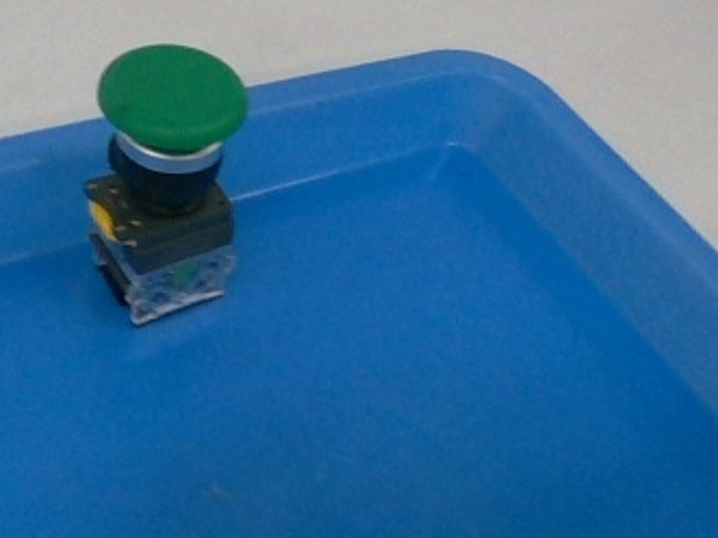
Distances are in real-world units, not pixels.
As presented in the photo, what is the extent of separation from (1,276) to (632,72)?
1.054 ft

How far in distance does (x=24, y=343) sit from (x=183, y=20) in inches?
7.61

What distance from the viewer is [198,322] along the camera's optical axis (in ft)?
0.903

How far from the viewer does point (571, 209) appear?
341mm

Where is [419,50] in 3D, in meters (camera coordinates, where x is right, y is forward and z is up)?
(0.027, 0.419, 0.099)

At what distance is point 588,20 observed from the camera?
0.479m

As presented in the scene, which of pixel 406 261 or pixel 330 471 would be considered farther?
pixel 406 261

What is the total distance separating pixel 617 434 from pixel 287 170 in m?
0.148

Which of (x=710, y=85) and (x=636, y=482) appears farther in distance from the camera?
(x=710, y=85)

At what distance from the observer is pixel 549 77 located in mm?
430

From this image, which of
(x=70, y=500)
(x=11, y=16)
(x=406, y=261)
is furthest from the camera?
(x=11, y=16)

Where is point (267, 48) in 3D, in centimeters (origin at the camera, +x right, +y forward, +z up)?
(-4.0, 39.2, 9.5)

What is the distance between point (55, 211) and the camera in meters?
0.274

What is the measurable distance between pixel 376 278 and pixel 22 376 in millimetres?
124

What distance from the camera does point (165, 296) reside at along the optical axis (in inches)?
10.45

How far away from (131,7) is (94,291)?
17.2 cm

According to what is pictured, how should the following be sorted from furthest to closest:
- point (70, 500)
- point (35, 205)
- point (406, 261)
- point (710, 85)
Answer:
point (710, 85) > point (406, 261) > point (35, 205) > point (70, 500)

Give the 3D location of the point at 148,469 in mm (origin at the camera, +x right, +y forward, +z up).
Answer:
(-59, 237, -56)

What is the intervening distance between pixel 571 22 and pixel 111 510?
14.04 inches

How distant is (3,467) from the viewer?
227 mm

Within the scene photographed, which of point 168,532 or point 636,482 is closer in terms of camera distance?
point 168,532

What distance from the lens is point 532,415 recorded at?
0.936 ft

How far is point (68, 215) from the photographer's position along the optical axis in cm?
27.7
